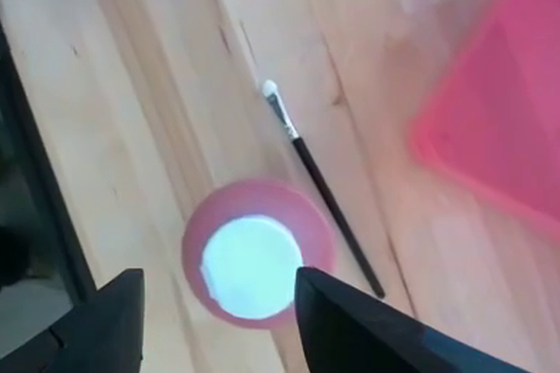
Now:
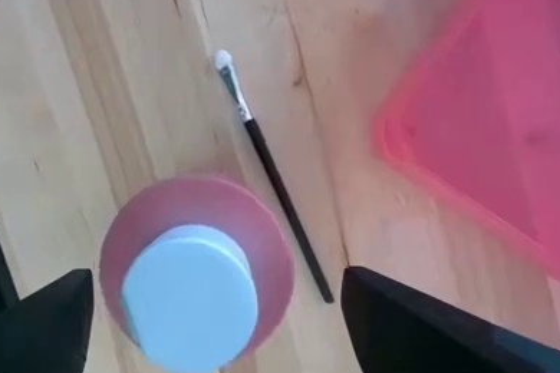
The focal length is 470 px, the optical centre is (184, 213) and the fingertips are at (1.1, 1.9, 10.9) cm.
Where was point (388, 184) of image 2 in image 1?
[429, 186]
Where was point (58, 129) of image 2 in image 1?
[130, 157]
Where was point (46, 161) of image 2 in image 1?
[122, 186]
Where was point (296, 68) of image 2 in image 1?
[335, 89]
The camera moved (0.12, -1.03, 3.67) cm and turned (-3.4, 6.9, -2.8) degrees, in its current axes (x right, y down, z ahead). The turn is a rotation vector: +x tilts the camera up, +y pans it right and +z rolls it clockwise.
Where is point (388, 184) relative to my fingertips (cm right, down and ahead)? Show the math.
Match in image 1: (429, 186)
Lens distortion: small
Without the rotation = (429, 186) rotated by (3.4, -6.9, 2.8) degrees = (363, 170)
Disparity in x = 363 − 388 = -25 px
Pixels from centre = 363 − 184 = 179 px
Depth = (focal length × move right − pixels from centre × move ahead) / disparity = (470 × 0.12 − 179 × 3.67) / (-25) = (56.4 − 656.93) / (-25) = -600.53 / (-25) = 24.0 cm
Right of the camera = (x − centre x) × depth / focal length = (388 − 184) × 24.0 / 470 = 10.4 cm
Down from the camera = (y − centre y) × depth / focal length = (184 − 213) × 24.0 / 470 = -1.5 cm
From the fingertips = (right, down, depth) − fingertips = (10.4, -1.5, 24.0) − (1.1, 1.9, 10.9) = (9.3, -3.4, 13.1) cm
Would closing now pinch that exact spot? no
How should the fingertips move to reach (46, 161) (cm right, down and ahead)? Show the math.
Match in image 1: (122, 186)
Lens distortion: small
Without the rotation = (122, 186) rotated by (3.4, -6.9, 2.8) degrees = (65, 152)
Disparity in x = 65 − 46 = 19 px
Pixels from centre = 65 − 184 = -119 px
Depth = (focal length × move right − pixels from centre × move ahead) / disparity = (470 × 0.12 − (-119) × 3.67) / 19 = (56.4 − (-436.73)) / 19 = 493.13 / 19 = 26.0 cm
Right of the camera = (x − centre x) × depth / focal length = (46 − 184) × 26.0 / 470 = -7.6 cm
Down from the camera = (y − centre y) × depth / focal length = (161 − 213) × 26.0 / 470 = -2.9 cm
From the fingertips = (right, down, depth) − fingertips = (-7.6, -2.9, 26.0) − (1.1, 1.9, 10.9) = (-8.7, -4.8, 15.1) cm
Would closing now pinch that exact spot? no
